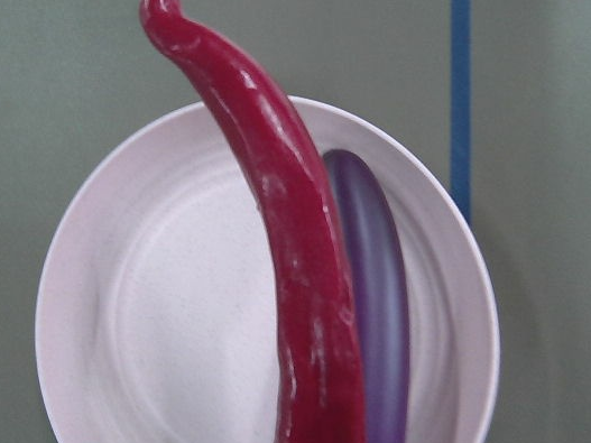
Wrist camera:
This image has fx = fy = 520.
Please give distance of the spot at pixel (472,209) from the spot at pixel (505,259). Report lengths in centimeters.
2.9 centimeters
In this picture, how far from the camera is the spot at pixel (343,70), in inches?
11.3 inches
